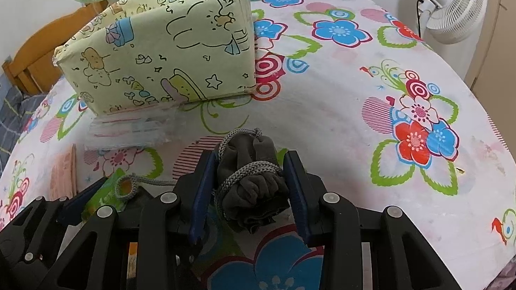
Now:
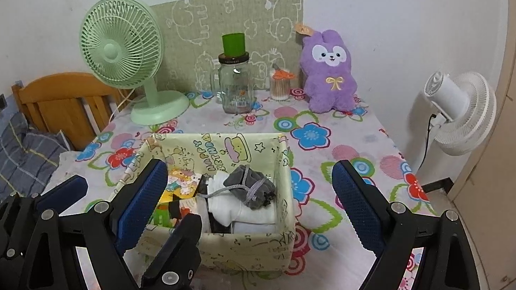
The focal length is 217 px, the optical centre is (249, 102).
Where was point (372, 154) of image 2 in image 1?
[350, 7]
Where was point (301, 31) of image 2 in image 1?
out of view
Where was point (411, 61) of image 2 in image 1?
out of view
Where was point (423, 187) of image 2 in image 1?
hidden
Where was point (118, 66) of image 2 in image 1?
out of view
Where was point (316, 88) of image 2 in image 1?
out of view
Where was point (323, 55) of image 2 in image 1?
out of view
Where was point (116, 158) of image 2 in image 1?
hidden
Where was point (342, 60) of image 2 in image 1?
out of view
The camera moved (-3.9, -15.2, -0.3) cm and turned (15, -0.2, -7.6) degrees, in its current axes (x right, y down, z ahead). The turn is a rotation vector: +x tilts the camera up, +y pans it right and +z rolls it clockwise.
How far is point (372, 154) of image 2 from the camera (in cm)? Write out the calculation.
In image 1: (350, 7)
Lens distortion: too large to triangulate
Depth ≈ 35.6 cm
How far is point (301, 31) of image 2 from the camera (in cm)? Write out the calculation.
In image 1: out of view, so can't triangulate
Depth ≈ 54.5 cm
